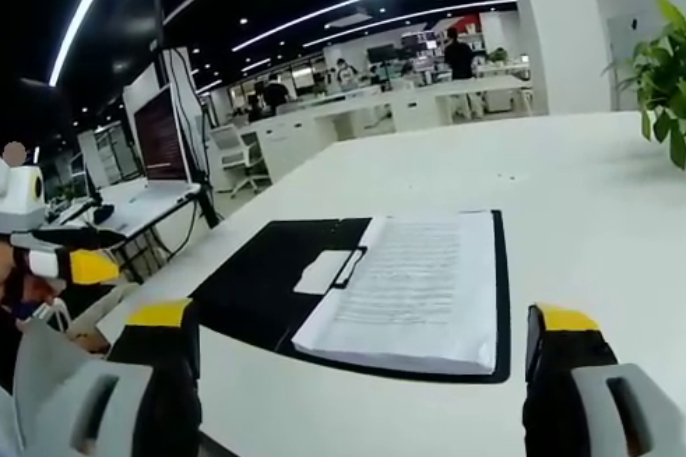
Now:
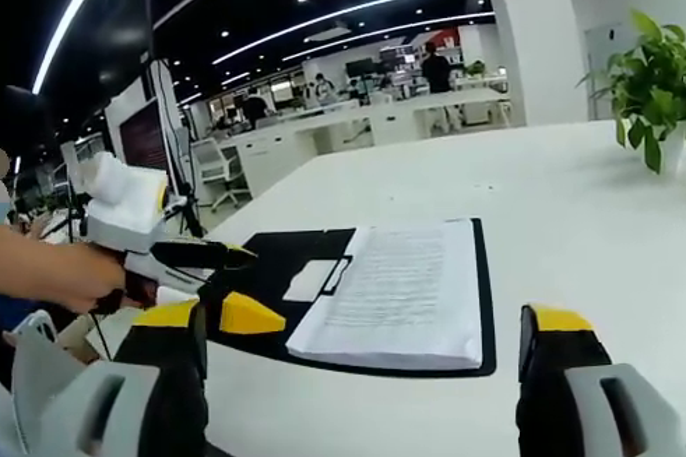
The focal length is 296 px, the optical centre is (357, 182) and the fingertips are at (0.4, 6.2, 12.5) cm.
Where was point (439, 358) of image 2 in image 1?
[451, 362]
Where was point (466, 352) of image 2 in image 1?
[480, 357]
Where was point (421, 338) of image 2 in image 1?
[433, 339]
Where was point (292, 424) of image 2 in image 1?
[295, 424]
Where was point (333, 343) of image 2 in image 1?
[341, 340]
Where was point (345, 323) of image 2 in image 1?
[355, 320]
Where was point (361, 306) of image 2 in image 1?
[372, 302]
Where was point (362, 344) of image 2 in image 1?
[371, 343]
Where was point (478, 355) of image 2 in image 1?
[491, 360]
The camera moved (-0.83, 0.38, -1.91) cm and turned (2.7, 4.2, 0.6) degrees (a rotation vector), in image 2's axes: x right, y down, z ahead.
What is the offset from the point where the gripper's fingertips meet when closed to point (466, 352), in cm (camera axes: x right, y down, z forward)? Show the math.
In image 1: (480, 357)
Lens distortion: too large to triangulate
Estimated depth ≈ 23.5 cm
Right of the camera ≈ 10.5 cm
Down from the camera ≈ 16.3 cm
From the fingertips = (right, down, depth) - fingertips = (10.5, 16.3, 23.5) - (0.4, 6.2, 12.5) = (10.1, 10.1, 11.0) cm
Between the fingers? no
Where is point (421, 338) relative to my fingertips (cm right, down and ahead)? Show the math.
In image 1: (433, 339)
Lens distortion: significant, but it mostly cancels in the depth
With the camera's turn undone = (433, 339) rotated by (-2.7, -4.2, -0.6) degrees = (414, 354)
Shift in y = 354 - 338 = 16 px
Pixels from centre = 354 - 182 = 172 px
Depth = (focal length · move down - pixels from centre · move ahead) / shift = (296 · 0.38 - 172 · (-1.91)) / 16 = (112.48 - (-328.52)) / 16 = 441 / 16 = 27.6 cm
Right of the camera ≈ 6.7 cm
Down from the camera ≈ 16.6 cm
From the fingertips = (right, down, depth) - fingertips = (6.7, 16.6, 27.6) - (0.4, 6.2, 12.5) = (6.3, 10.4, 15.1) cm
Between the fingers? no
